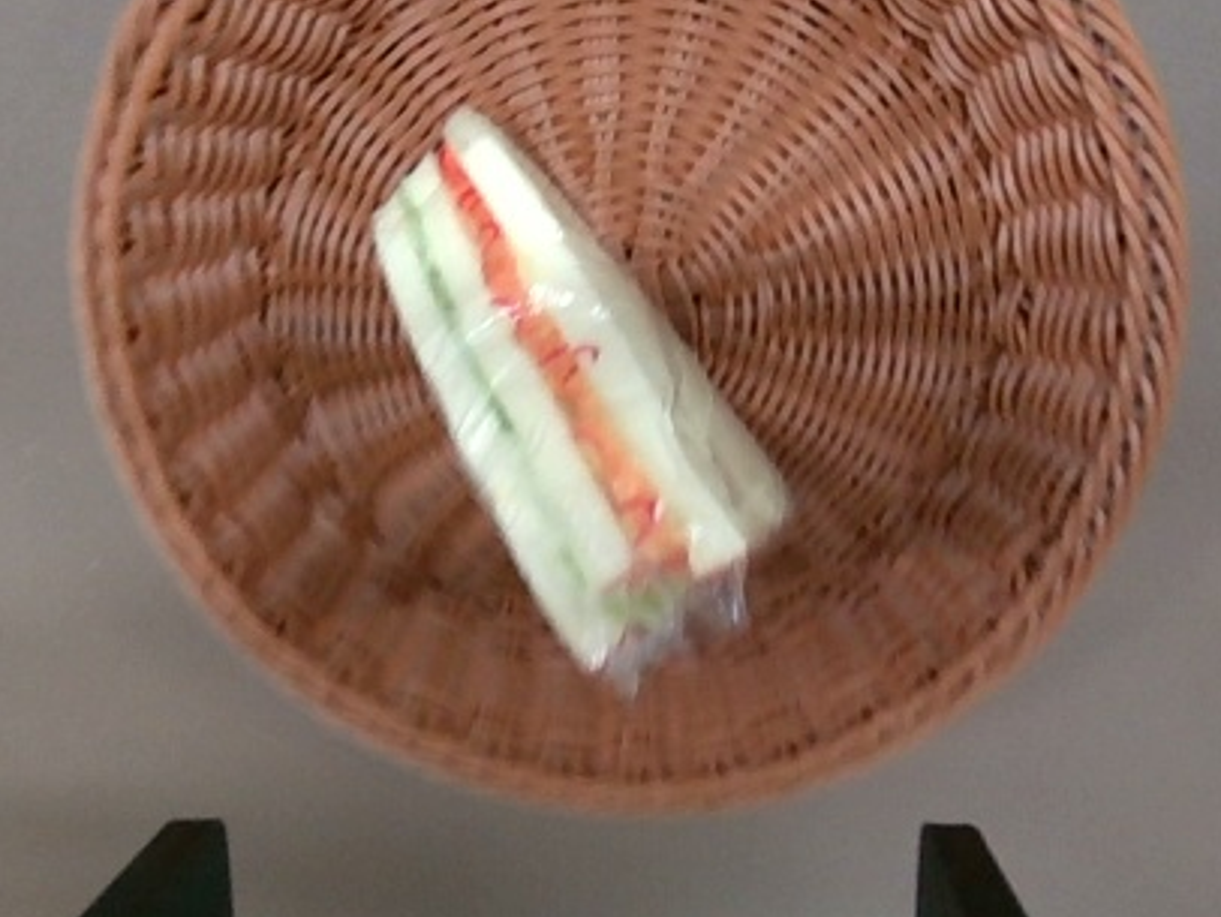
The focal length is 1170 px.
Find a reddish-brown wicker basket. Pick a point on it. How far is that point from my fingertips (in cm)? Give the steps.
Where the fingertips would meet: at (583, 840), depth ≈ 16.3 cm
Reddish-brown wicker basket: at (963, 88), depth ≈ 32.5 cm
Forward = object depth − fingertip depth = 32.5 − 16.3 = 16.2 cm
Right of the fingertips ≈ 9.4 cm
Down from the fingertips ≈ -15.8 cm
Distance = √(forward² + right² + down²) = √(16.2² + 9.4² + (-15.8)²) = 24.5 cm
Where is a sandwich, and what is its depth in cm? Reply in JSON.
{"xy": [569, 407], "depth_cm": 27.1}
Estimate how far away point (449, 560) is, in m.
0.37
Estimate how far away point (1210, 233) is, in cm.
35.0
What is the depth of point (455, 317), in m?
0.29
